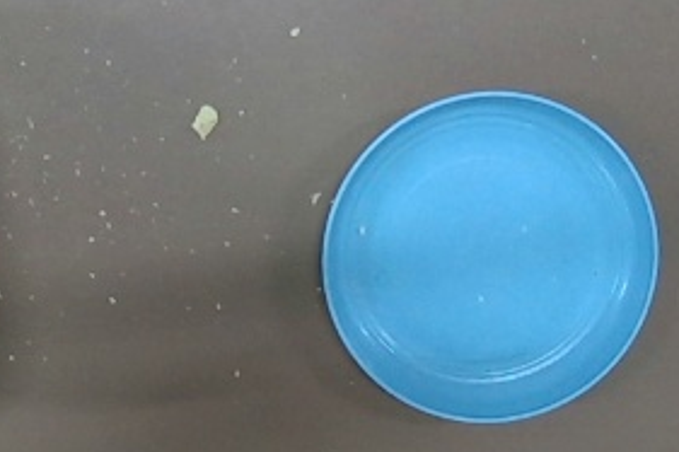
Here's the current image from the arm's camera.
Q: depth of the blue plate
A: 56.3 centimeters
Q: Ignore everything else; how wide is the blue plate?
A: 19.8 centimeters
